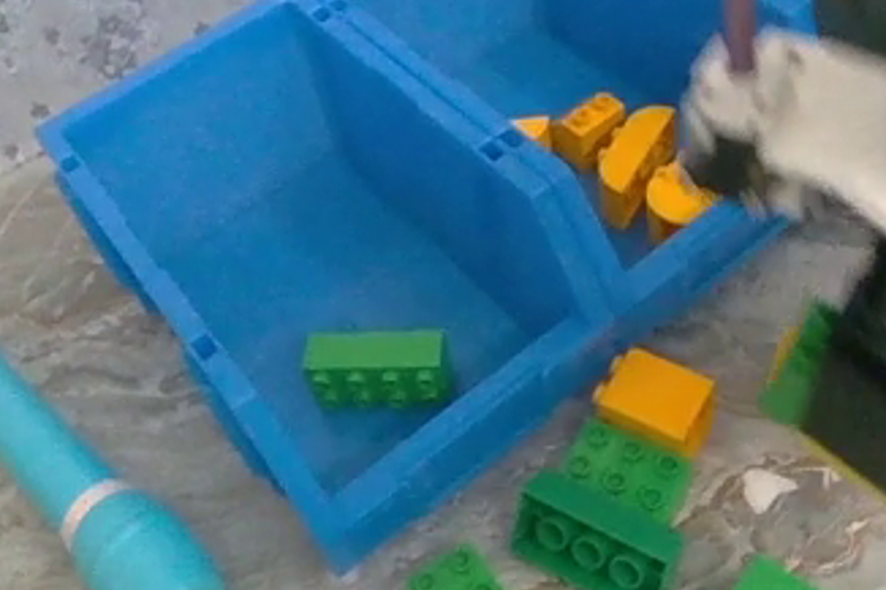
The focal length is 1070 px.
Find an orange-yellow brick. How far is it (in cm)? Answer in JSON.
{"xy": [653, 395], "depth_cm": 44.7}
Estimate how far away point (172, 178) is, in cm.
55.9
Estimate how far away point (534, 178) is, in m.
0.43
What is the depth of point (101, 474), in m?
0.46
